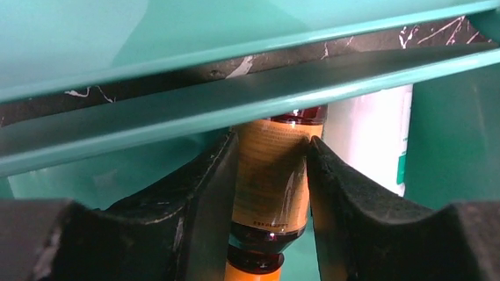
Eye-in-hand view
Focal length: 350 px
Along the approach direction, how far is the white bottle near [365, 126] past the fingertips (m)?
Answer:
0.010 m.
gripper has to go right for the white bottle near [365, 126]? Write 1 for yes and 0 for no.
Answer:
1
